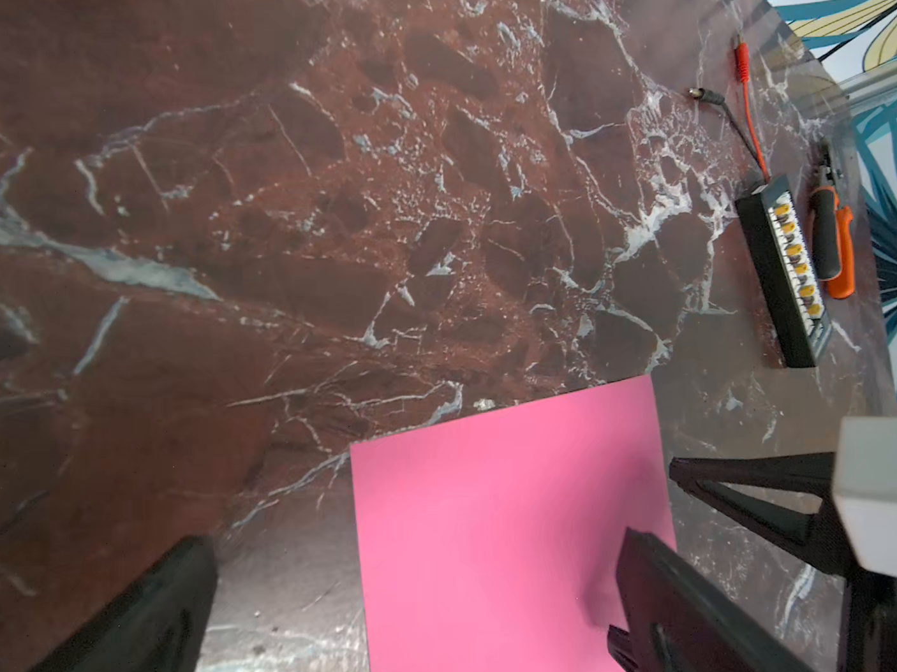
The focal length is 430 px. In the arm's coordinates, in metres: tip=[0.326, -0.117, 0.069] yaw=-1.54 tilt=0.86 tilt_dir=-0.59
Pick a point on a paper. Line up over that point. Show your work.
Paper: at (500, 500)
Where the gripper would land: (321, 503)
Gap right in the image ≈ 0.079 m
Gap up in the image ≈ -0.007 m
Image right, in the arm's axes = (cos(yaw), sin(yaw)) = (cos(-1.54), sin(-1.54)) = (0.031, -1.000)
Image up, in the arm's axes = (-sin(yaw), cos(yaw)) = (1.000, 0.031)
Move = gap right × image right + gap up × image up = 0.079 × (0.031, -1.000) + (-0.007) × (1.000, 0.031) = (-0.005, -0.079) m
Goal = tip + move = (0.326, -0.117) + (-0.005, -0.079) = (0.321, -0.196) m
Distance to move = √((-0.005)² + (-0.079)²) = 0.079 m
Lined up to begin with (within 0.02 m)? 0.079 ≥ 0.02, so no
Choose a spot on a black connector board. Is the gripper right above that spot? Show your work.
Black connector board: at (772, 229)
Where the gripper would land: (321, 503)
Gap right in the image ≈ 0.353 m
Gap up in the image ≈ 0.154 m
Image right, in the arm's axes = (cos(yaw), sin(yaw)) = (cos(-1.54), sin(-1.54)) = (0.031, -1.000)
Image up, in the arm's axes = (-sin(yaw), cos(yaw)) = (1.000, 0.031)
Move = gap right × image right + gap up × image up = 0.353 × (0.031, -1.000) + 0.154 × (1.000, 0.031) = (0.165, -0.348) m
Goal = tip + move = (0.326, -0.117) + (0.165, -0.348) = (0.491, -0.465) m
Distance to move = √(0.165² + (-0.348)²) = 0.385 m
Lined up (within 0.02 m)? 0.385 ≥ 0.02, so no
